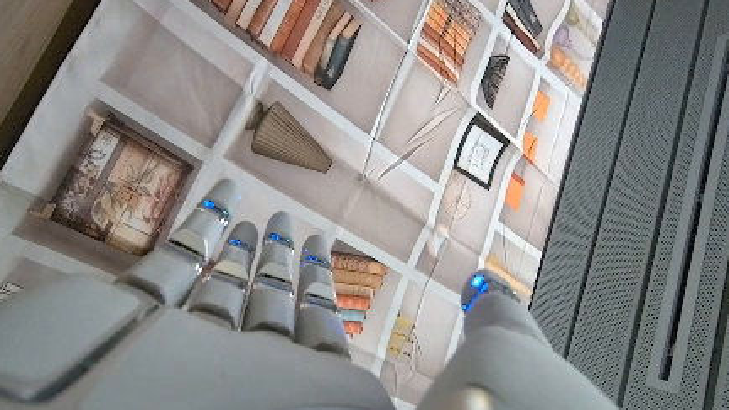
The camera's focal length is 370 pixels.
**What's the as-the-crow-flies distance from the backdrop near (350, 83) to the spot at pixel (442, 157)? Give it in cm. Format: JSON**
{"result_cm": 20.8}

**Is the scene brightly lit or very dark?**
Brightly lit

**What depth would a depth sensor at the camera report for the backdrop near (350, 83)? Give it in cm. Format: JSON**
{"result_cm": 61.6}

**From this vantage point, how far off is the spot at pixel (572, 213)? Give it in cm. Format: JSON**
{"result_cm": 158.4}

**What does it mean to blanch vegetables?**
Boil briefly, then cool in ice water

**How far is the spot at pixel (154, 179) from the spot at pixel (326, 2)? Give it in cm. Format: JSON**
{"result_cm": 35.4}

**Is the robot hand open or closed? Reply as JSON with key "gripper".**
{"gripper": "open"}

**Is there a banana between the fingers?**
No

